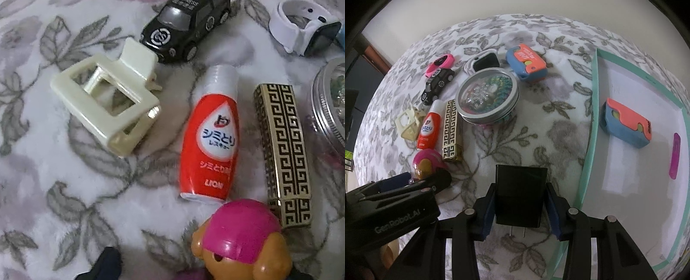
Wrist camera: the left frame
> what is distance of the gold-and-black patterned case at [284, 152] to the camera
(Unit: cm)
Around 11.1 cm.
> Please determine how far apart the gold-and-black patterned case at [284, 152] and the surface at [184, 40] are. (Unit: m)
It's about 0.085 m.
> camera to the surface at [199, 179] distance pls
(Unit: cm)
10.3 cm from the camera.
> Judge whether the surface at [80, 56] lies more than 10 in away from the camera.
No
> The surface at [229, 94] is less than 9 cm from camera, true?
No
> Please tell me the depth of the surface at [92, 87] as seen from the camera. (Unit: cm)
It's 13.6 cm away.
